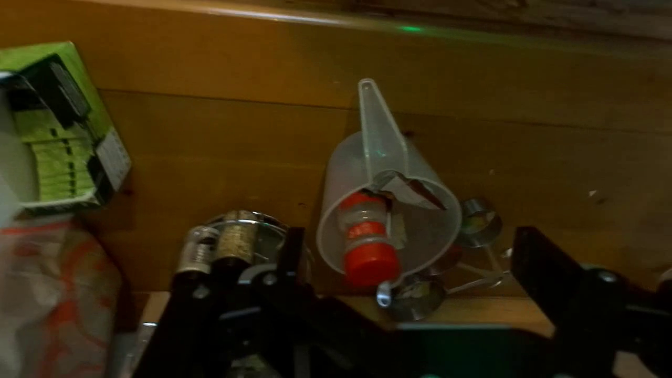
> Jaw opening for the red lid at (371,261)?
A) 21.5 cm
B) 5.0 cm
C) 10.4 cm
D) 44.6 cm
B)
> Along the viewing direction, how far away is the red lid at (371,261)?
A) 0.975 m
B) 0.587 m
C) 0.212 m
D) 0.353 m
D)
